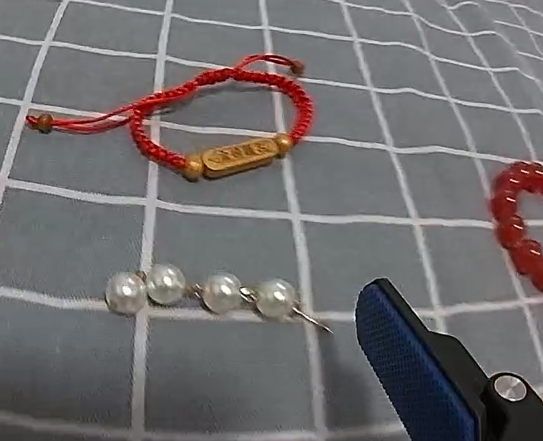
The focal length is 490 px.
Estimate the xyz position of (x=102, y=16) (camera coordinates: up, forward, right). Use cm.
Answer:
(9.4, 19.9, -7.6)

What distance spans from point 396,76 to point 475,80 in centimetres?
6.3

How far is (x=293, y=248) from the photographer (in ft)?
0.529

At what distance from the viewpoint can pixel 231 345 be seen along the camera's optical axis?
0.136m

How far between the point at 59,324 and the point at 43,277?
15 mm

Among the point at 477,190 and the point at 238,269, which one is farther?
the point at 477,190

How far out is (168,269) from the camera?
0.462ft

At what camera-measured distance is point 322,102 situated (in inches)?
8.21

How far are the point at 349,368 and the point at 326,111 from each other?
0.110m

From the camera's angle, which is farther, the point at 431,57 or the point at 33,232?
the point at 431,57

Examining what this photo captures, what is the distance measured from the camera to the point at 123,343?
12.7cm

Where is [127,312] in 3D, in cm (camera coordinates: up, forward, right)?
(-2.7, 13.2, -4.0)

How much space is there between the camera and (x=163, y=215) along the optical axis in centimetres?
15.4

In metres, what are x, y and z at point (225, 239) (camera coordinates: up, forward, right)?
(-0.006, 0.155, -0.015)

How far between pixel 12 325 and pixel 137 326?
0.035m

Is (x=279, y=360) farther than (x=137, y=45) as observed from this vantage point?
No

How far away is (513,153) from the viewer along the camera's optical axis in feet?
0.759

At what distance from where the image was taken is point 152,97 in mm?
173

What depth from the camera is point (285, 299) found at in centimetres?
14.6

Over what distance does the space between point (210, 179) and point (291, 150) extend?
0.037 metres

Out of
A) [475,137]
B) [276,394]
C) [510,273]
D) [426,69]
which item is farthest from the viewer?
[426,69]

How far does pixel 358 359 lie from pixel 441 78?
0.170 meters

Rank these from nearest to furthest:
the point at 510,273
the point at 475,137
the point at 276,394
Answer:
the point at 276,394, the point at 510,273, the point at 475,137
